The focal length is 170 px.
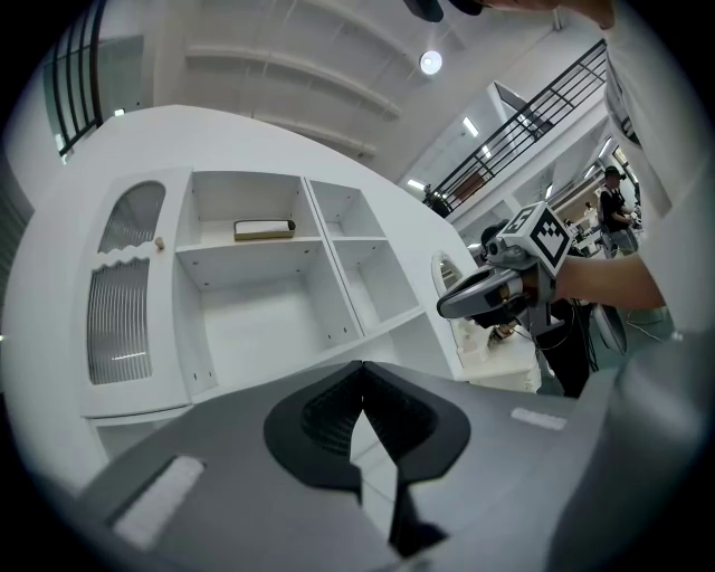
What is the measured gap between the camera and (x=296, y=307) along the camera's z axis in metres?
0.601

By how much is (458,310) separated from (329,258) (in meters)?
0.373

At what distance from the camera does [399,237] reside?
3.897 feet

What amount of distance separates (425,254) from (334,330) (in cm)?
104.6

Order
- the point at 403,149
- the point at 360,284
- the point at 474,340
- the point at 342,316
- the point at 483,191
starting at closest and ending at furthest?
1. the point at 342,316
2. the point at 360,284
3. the point at 474,340
4. the point at 483,191
5. the point at 403,149

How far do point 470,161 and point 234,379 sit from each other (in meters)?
5.074

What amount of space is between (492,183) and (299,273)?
3.854 meters

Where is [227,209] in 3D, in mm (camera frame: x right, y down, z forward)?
(-524, -294, 534)

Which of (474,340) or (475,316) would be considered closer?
(475,316)

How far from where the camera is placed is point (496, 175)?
237.4cm

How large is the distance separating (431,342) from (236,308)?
708mm

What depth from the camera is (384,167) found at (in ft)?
13.340

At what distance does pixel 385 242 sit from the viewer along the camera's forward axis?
66.9 centimetres

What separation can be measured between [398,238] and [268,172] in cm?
91.4

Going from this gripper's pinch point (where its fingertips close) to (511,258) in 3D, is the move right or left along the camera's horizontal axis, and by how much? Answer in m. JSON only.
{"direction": "right", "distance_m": 0.184}

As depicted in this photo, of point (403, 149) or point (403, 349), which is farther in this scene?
point (403, 149)

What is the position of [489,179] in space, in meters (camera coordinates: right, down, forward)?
(2.620, -2.113, 2.577)

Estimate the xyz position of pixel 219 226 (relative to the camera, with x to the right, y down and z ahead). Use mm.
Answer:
(-573, -235, 552)

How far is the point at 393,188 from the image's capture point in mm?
1614

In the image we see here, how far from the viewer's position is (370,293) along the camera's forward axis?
79.5cm

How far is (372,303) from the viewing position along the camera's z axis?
2.605 feet

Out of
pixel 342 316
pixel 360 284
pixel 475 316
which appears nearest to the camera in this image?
pixel 475 316

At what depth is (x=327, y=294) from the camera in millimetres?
521

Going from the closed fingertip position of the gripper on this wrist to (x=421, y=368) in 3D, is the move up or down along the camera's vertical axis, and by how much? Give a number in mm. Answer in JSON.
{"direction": "down", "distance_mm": 303}

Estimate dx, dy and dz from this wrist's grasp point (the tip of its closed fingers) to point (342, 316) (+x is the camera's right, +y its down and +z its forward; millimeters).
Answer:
(-58, 41, 365)

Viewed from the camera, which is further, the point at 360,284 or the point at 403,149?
the point at 403,149

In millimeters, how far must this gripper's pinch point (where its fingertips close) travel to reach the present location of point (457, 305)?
141
